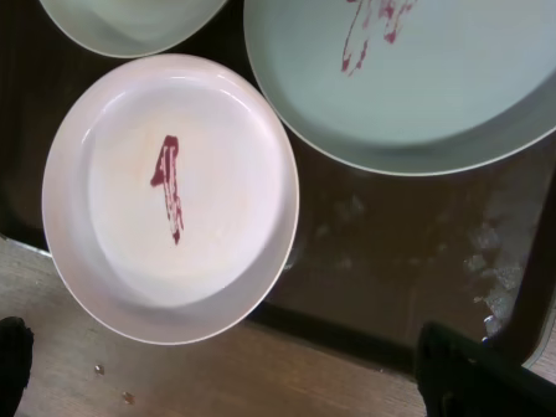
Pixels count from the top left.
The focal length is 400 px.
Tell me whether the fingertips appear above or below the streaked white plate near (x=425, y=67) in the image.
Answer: below
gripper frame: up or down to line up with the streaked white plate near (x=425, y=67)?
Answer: up
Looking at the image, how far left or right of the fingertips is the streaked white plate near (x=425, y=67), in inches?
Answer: right 4.5
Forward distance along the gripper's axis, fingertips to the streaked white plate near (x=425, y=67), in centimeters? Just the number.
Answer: 16.4
